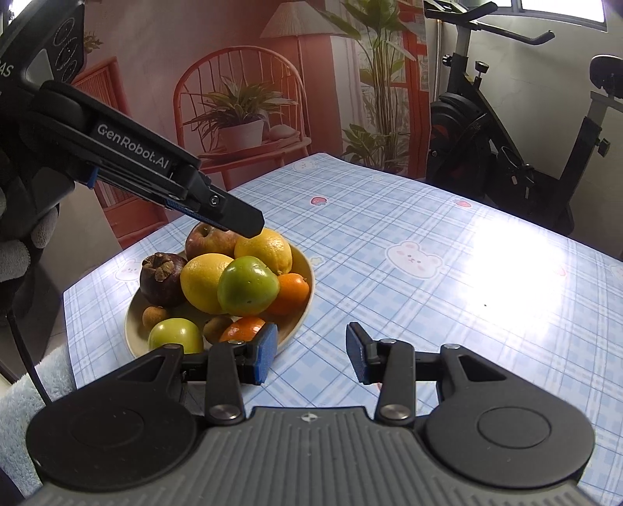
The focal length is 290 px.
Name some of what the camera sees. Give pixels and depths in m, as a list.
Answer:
- orange (290, 292): 0.242 m
- red apple (206, 239): 0.280 m

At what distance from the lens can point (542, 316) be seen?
0.21 m

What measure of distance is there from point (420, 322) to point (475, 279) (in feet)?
0.29

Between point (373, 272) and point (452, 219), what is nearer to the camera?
point (373, 272)

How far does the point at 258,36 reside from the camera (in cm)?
66.0

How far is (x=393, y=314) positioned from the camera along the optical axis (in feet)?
0.81

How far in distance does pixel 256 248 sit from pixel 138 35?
2.603ft

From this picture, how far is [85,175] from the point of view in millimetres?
109

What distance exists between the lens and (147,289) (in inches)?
10.04

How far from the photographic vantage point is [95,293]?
33.1 cm

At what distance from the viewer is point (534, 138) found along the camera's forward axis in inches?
33.67

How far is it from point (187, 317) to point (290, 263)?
0.12m

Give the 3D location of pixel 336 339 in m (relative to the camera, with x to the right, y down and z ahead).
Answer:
(0.024, 0.070, 0.238)

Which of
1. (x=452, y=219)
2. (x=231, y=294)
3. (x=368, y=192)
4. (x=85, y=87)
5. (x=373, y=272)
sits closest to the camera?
(x=231, y=294)

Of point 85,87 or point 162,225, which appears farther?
point 162,225

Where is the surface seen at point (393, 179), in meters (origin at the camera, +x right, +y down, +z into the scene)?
(0.148, -0.134, 0.481)

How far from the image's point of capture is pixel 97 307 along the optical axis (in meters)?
0.31

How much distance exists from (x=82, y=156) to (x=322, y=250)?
27.5 cm
